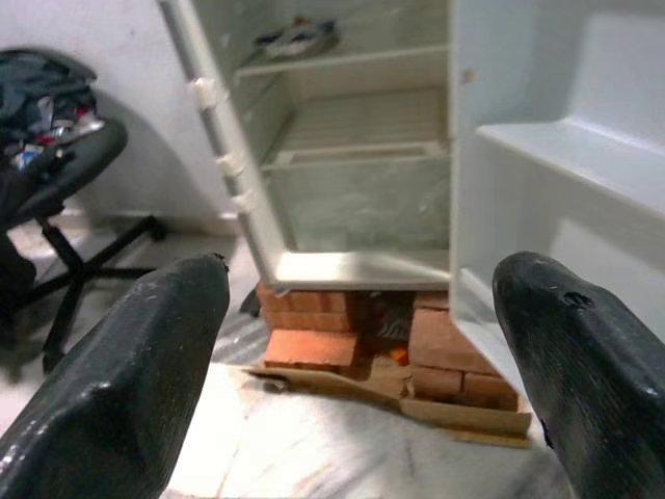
Question: Need to know if the moulded white door shelves near 566,156 is further from the camera than point 241,63. Write 1 for yes and 0 for no. It may not be in the frame, in which case answer 'can't see it'.
Answer: 0

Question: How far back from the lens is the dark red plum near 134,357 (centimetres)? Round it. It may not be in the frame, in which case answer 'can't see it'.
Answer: can't see it

